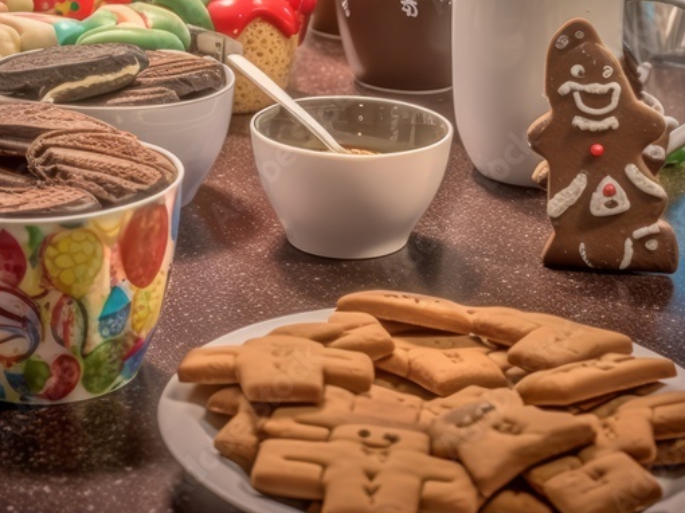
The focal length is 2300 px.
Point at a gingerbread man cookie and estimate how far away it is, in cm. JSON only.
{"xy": [601, 163], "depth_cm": 111.7}
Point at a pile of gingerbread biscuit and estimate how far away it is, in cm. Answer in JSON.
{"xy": [449, 415], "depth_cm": 89.5}
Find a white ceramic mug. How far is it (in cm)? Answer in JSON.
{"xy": [523, 32], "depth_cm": 119.4}
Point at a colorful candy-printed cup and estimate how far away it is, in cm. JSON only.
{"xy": [49, 292], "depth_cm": 95.5}
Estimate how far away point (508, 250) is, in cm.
113.2
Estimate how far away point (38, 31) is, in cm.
126.2
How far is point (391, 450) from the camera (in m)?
0.880
